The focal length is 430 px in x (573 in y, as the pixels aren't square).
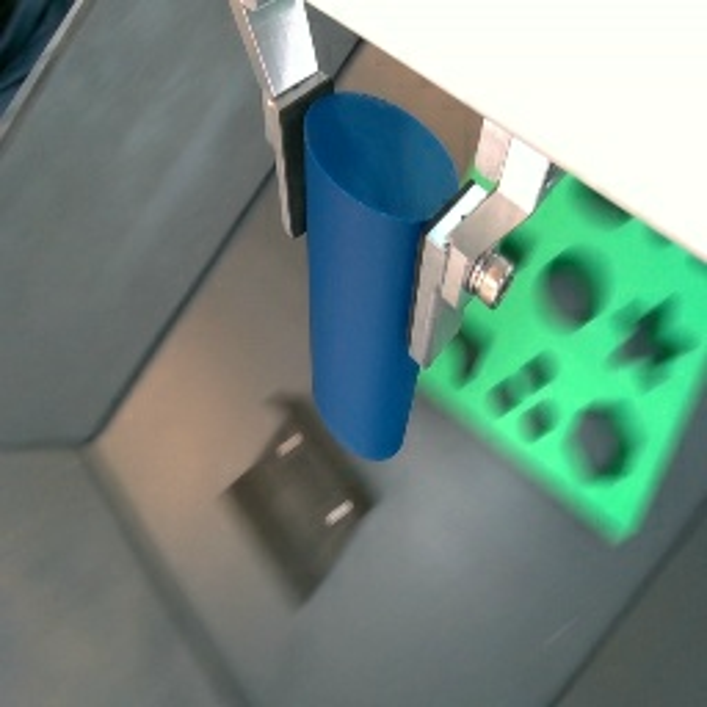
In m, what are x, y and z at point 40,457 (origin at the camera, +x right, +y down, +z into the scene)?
(-0.366, 0.093, 0.511)

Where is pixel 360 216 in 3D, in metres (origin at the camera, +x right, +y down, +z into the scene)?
(0.004, -0.029, 0.122)

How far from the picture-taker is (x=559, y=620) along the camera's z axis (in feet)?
1.30

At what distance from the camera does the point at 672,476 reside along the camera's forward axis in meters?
0.39

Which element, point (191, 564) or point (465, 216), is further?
point (191, 564)

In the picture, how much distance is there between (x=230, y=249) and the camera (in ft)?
1.69

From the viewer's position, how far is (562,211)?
38.6 centimetres

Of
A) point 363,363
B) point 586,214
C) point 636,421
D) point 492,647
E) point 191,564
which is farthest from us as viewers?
point 191,564

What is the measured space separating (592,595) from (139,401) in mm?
512

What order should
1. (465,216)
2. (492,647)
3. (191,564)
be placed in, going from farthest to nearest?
(191,564)
(492,647)
(465,216)

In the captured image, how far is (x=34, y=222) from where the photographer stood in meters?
0.45

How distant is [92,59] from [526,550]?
0.56 m

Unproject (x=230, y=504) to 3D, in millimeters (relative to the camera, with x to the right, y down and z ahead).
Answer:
(-119, 117, 445)

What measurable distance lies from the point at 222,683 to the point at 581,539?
384mm

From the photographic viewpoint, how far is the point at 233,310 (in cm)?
50.6

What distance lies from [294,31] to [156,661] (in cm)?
48.5

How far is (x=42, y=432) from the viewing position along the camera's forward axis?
509 mm

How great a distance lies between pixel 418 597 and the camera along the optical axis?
428 mm

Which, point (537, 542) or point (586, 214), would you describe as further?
point (537, 542)

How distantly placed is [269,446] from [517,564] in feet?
0.88

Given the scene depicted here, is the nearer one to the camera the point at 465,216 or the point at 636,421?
the point at 465,216

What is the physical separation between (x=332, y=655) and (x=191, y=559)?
0.18 metres

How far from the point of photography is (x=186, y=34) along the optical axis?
1.451 feet
